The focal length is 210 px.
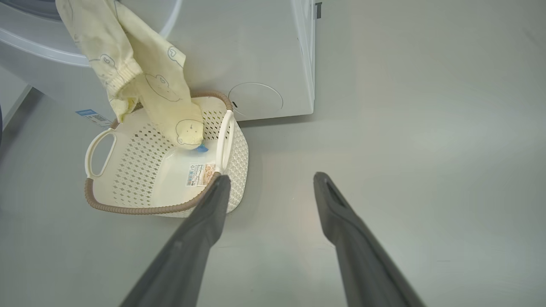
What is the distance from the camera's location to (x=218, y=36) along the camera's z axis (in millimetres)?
294

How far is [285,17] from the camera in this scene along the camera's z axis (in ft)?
0.859

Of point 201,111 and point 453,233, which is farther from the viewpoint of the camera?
point 201,111

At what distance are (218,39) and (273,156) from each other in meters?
0.243

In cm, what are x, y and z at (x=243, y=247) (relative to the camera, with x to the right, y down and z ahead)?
(-5.5, 17.7, 38.7)

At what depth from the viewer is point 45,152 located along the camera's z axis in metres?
0.721

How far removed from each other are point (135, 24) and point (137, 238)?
0.427 m

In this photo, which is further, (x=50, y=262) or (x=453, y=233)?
(x=50, y=262)

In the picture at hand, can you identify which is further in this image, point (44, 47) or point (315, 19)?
point (315, 19)

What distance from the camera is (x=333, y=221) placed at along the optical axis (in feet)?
0.264

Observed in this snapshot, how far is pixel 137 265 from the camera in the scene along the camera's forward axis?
430mm

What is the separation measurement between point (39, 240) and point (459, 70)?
3.722 feet

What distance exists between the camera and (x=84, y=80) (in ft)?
1.318

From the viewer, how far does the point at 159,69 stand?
331mm

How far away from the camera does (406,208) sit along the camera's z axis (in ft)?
1.120

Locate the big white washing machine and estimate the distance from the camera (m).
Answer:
(256,51), 0.313 m

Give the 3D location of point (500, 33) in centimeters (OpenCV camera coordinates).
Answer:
(50.9, -26.4, 43.9)

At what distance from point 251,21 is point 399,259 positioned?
402mm
